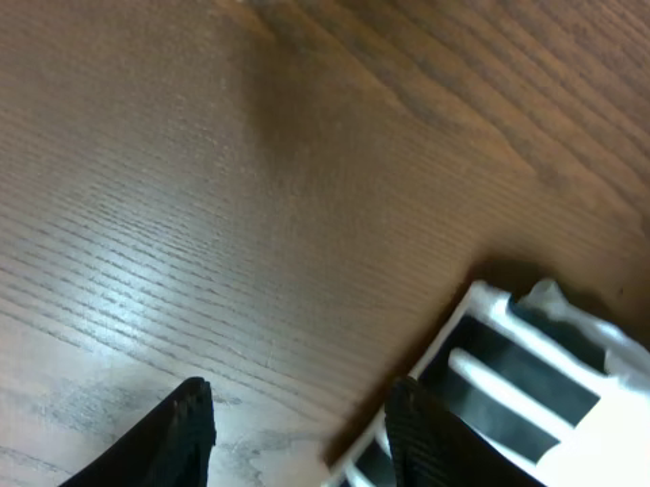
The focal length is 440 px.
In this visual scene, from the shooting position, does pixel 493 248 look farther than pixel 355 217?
Yes

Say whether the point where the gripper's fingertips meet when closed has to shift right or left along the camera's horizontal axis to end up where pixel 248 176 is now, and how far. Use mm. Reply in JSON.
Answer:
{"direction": "left", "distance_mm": 32}

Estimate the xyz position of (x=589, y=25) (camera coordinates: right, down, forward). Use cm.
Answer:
(13.9, -11.6, 23.8)

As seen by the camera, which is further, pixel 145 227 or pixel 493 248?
pixel 493 248

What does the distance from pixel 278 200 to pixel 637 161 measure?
211mm

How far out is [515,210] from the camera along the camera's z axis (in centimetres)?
25.5

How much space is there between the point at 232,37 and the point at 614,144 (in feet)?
0.720

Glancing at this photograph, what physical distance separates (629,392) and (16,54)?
0.346 meters

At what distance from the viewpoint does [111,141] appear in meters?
0.201

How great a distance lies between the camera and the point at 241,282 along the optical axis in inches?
9.10

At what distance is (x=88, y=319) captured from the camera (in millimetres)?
219

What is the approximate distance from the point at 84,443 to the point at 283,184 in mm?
180

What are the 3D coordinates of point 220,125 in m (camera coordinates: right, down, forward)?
(-0.051, -0.057, 0.210)

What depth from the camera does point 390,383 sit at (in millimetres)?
266

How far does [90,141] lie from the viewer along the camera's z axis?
19.9 centimetres

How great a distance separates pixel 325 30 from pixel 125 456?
203mm

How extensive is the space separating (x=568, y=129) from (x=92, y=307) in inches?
10.75

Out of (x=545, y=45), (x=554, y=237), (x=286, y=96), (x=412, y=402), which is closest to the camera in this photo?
(x=412, y=402)

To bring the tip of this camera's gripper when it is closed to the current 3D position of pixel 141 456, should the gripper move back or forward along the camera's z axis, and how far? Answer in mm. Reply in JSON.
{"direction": "back", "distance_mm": 36}

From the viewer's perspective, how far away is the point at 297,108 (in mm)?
216

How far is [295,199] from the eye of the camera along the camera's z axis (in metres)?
0.227

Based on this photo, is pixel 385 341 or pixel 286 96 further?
pixel 385 341

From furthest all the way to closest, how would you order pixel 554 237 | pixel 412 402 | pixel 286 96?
pixel 554 237 > pixel 286 96 > pixel 412 402

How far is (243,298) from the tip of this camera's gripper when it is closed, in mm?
144

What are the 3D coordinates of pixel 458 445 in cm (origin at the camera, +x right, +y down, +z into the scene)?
(1.9, 2.9, 6.4)

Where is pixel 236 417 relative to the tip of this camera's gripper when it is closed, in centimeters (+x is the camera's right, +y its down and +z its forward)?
(-4.5, 6.6, 15.5)

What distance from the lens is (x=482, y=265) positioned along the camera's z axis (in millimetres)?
260
